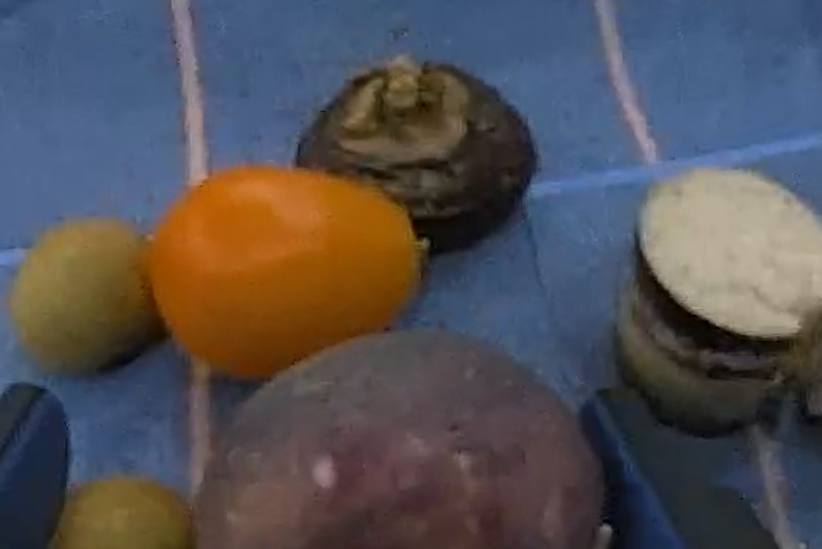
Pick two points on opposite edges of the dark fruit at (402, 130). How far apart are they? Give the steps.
True size ≈ 3.7 cm
Edges: (340, 91), (519, 205)
Size in the image = √((519 - 340)² + (205 - 91)²) = 212 px
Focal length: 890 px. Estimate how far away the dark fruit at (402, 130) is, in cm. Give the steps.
Distance = focal length · true size / size in the image = 890 · 3.7 / 212 = 15.5 cm
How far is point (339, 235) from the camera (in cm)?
12.7
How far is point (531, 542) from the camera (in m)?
0.083
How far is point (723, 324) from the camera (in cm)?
11.1
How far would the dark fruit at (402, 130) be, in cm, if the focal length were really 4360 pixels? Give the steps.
Distance = focal length · true size / size in the image = 4360 · 3.7 / 212 = 76.1 cm
